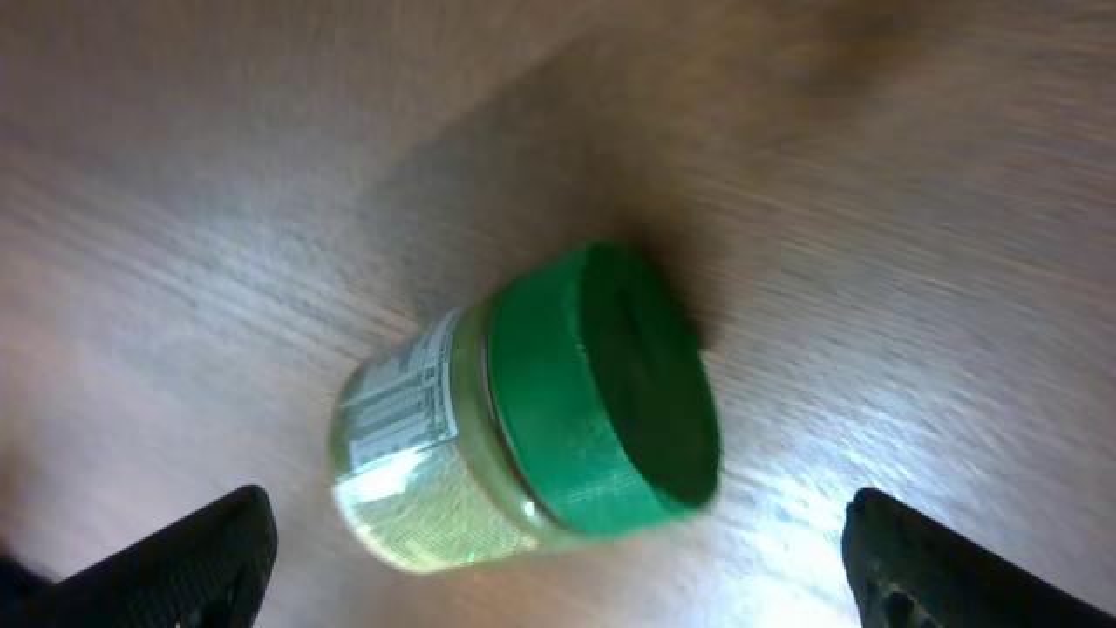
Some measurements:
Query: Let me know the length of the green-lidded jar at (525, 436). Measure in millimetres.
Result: Looks like 101 millimetres.
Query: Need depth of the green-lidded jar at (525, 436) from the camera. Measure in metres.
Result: I'd estimate 0.116 metres.
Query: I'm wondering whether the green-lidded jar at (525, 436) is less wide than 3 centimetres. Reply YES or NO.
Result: NO
